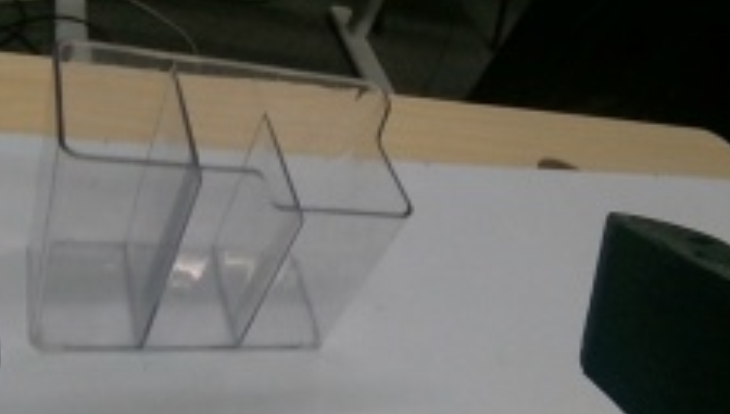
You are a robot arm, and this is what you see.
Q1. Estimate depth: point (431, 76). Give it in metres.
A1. 1.867 metres.

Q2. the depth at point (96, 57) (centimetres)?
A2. 23.4 centimetres.

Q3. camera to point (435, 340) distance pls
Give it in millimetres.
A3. 348 millimetres.

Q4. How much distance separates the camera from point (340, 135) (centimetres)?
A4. 29.0 centimetres.

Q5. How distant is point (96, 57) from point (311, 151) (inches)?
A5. 3.7 inches.

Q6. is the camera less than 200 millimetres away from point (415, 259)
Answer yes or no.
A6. No.

